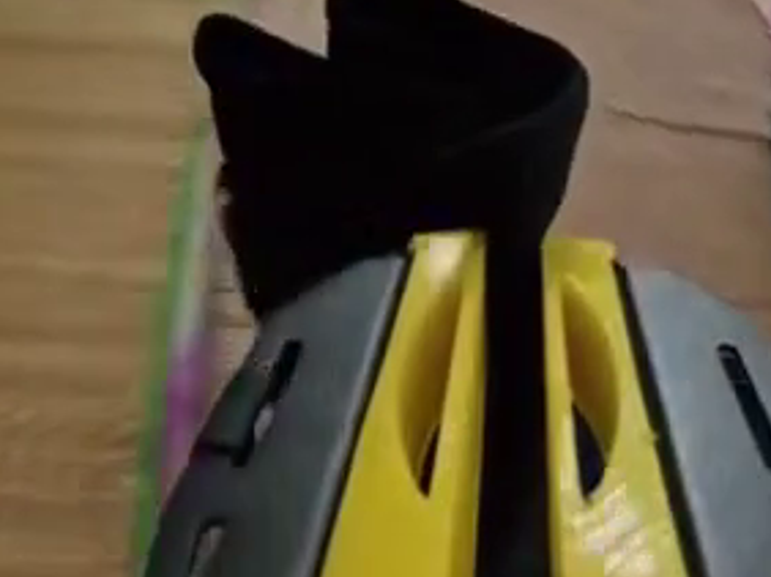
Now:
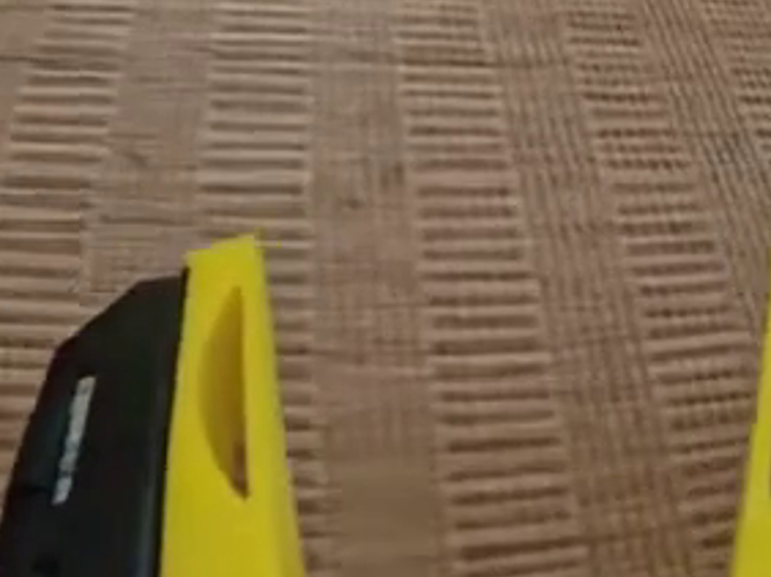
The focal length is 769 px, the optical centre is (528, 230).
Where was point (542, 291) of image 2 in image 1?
out of view
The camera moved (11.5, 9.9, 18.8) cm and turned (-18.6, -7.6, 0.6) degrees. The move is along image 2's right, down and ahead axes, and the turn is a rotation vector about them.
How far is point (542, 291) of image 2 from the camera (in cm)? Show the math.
Match in image 1: out of view, so can't triangulate
Depth ≈ 21.2 cm
